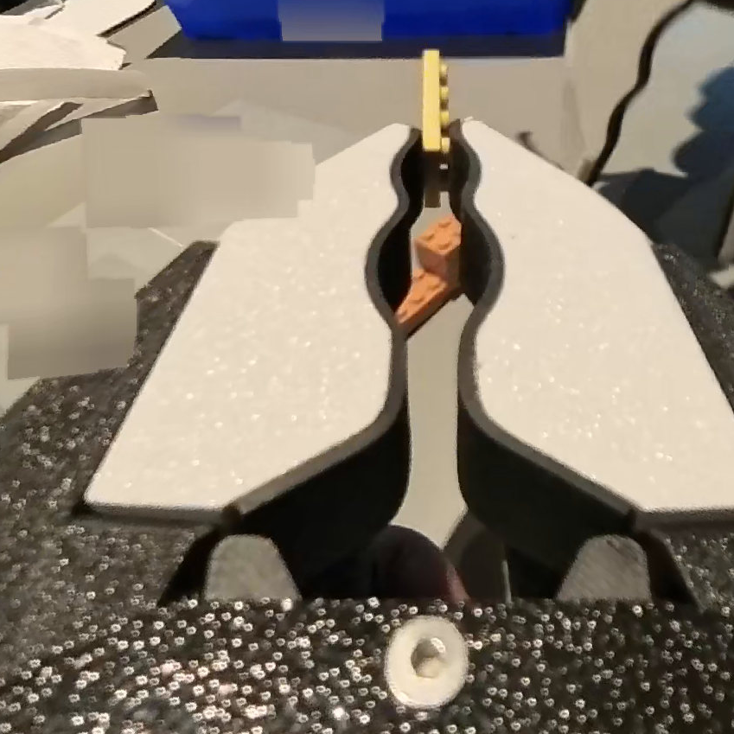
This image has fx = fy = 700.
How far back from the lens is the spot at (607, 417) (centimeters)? about 7.3 cm
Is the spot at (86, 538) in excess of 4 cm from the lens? yes
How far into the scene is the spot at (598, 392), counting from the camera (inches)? about 2.9 in
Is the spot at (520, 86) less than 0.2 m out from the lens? no
